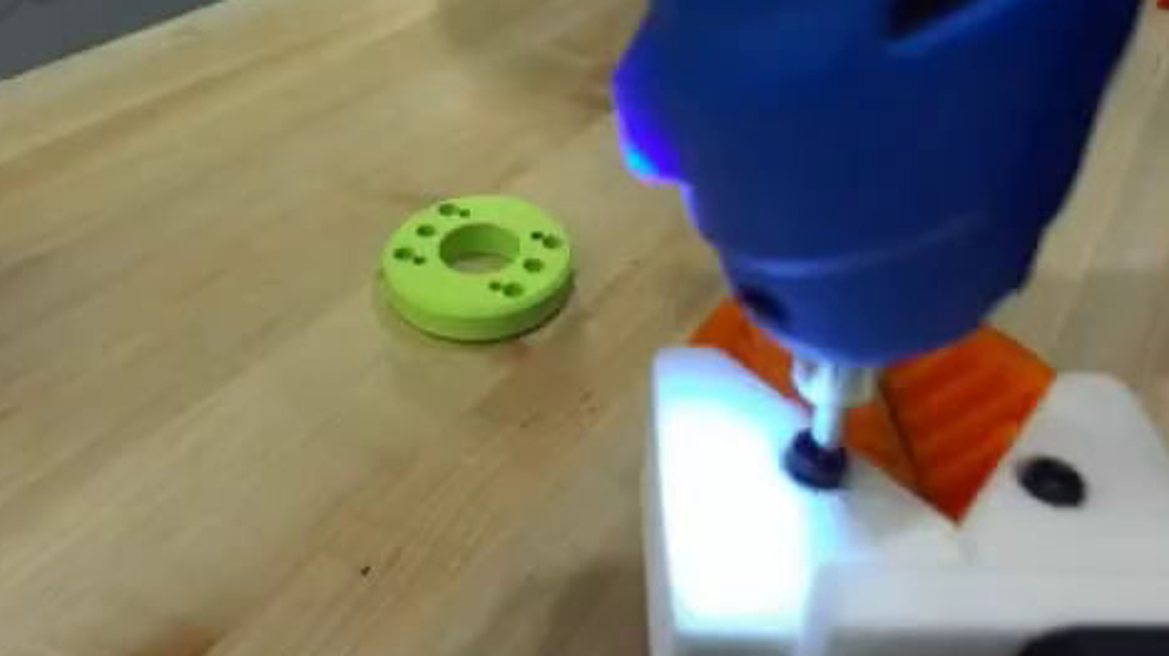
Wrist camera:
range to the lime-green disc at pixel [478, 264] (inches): 17.3
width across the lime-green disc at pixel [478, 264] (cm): 8.7
